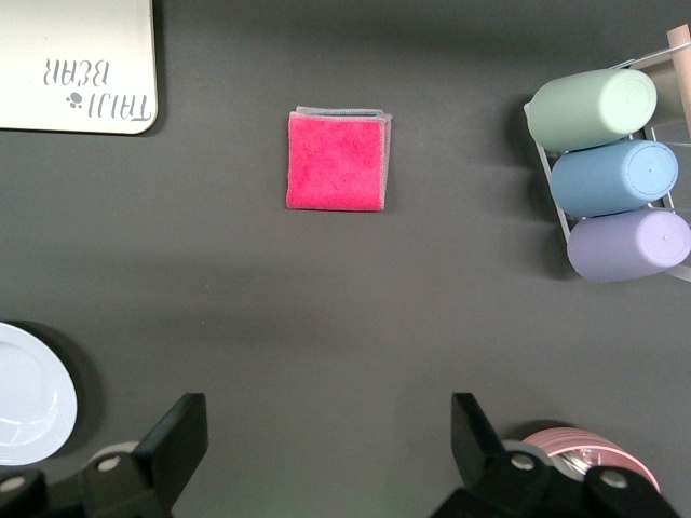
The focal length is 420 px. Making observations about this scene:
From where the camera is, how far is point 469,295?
1.810 ft

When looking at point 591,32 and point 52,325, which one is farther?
point 52,325

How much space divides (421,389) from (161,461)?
0.505 m

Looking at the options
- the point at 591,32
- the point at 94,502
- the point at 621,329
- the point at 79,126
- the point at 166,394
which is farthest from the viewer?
the point at 166,394

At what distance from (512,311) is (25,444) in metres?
0.712

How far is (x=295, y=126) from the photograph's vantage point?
499 millimetres

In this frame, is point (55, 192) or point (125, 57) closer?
point (125, 57)

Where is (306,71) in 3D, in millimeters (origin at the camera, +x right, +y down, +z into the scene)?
(-51, -228, 501)

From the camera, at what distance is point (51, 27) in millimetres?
500

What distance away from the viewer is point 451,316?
1.832 feet

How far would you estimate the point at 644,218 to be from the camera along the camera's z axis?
0.377 metres

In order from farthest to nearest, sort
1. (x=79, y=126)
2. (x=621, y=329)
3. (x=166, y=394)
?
(x=166, y=394), (x=621, y=329), (x=79, y=126)

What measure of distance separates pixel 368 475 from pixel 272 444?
14.8cm

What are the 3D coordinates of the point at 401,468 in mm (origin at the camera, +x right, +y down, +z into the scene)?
(77, 305, 607)

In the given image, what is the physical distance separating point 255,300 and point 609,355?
1.595 ft

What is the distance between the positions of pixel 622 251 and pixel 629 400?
30.0 cm

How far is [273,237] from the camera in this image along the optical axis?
54.4 cm

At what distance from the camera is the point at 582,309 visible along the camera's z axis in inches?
21.70

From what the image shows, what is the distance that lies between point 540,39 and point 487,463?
52.3cm

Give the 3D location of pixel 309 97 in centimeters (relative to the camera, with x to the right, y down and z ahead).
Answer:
(-4.8, -19.8, 50.7)

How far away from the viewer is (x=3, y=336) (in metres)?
0.553

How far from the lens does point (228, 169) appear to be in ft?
1.733

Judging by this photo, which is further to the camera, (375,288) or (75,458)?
(75,458)
